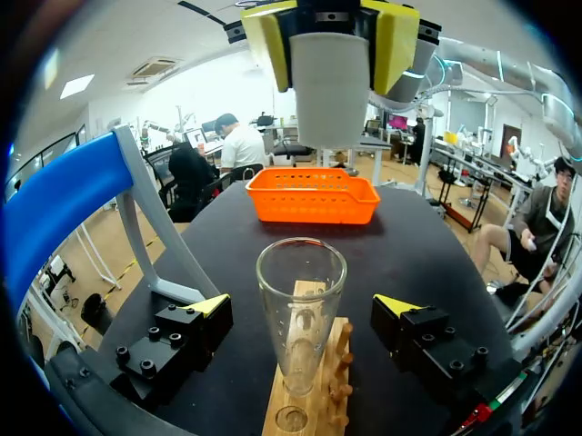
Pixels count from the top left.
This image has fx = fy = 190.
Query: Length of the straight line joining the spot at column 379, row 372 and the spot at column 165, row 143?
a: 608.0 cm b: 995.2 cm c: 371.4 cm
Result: c: 371.4 cm
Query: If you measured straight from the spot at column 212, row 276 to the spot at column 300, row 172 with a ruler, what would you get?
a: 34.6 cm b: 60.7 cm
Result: a: 34.6 cm
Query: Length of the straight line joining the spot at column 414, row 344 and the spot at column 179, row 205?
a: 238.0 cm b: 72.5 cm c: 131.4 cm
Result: c: 131.4 cm
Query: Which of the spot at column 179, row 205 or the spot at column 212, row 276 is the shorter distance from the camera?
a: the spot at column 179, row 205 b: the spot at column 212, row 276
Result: b: the spot at column 212, row 276
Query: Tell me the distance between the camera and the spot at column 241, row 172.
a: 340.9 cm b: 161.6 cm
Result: b: 161.6 cm
